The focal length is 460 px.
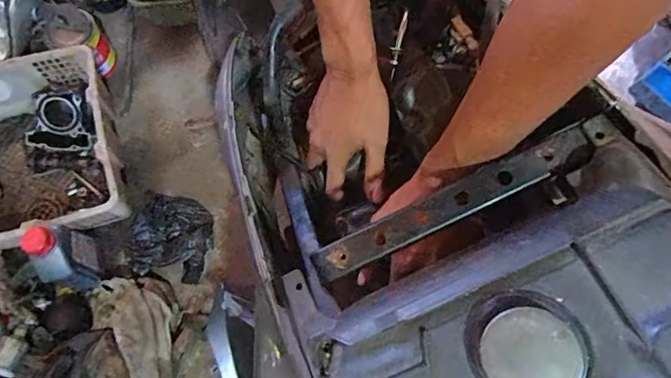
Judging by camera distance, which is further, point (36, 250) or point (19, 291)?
point (19, 291)

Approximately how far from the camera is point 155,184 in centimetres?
98.3

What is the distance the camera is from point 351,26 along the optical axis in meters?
0.428

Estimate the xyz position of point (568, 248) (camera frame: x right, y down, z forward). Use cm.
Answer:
(14.5, 3.7, 30.2)

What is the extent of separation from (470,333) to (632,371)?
8.9 centimetres

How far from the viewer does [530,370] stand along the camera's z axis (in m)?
0.279

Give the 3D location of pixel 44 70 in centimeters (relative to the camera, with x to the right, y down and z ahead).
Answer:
(-59.7, -24.4, 90.6)

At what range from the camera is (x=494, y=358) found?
285 millimetres

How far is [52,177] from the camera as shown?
0.974m

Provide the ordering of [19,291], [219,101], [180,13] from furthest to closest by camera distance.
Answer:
[180,13]
[19,291]
[219,101]

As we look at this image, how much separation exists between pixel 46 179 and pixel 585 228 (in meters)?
1.034

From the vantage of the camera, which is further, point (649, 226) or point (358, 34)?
point (358, 34)

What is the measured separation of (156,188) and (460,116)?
2.550 feet

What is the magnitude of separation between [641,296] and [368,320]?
0.167 metres

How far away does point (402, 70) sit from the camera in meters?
0.518

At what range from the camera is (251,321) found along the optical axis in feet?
2.406

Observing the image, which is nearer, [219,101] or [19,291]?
[219,101]

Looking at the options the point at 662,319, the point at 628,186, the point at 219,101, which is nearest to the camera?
the point at 662,319

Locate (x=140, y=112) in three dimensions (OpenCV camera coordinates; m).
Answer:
(-0.450, -0.177, 1.036)

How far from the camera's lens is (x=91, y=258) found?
0.912m

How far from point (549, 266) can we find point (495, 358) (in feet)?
0.222

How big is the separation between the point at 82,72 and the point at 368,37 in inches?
29.82

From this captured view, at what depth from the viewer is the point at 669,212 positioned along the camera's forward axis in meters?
0.302
